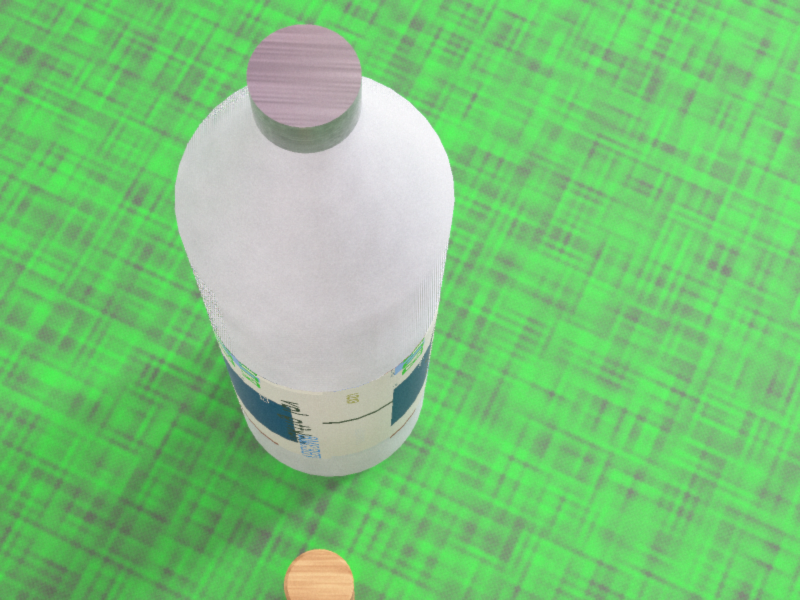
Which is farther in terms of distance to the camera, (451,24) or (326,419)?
(451,24)

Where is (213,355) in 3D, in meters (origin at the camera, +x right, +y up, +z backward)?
(-0.089, -0.027, -0.652)

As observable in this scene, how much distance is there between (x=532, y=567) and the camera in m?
0.624

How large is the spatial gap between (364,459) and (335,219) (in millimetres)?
246

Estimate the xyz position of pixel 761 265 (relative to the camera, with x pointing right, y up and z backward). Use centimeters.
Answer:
(17.9, 1.7, -67.4)

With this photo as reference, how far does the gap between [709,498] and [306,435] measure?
202 millimetres

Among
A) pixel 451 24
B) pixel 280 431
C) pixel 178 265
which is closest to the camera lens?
pixel 280 431

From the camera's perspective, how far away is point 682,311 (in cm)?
66.5

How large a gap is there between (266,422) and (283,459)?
0.065 m

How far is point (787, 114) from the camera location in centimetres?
70.1

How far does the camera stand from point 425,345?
51.4 centimetres

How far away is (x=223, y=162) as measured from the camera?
394 millimetres

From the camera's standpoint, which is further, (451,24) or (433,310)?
(451,24)

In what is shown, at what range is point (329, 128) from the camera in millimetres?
354

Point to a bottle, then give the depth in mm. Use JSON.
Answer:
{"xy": [319, 250], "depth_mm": 394}

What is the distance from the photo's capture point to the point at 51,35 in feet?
2.313

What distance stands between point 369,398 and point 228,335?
71 mm

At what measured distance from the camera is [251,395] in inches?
21.04
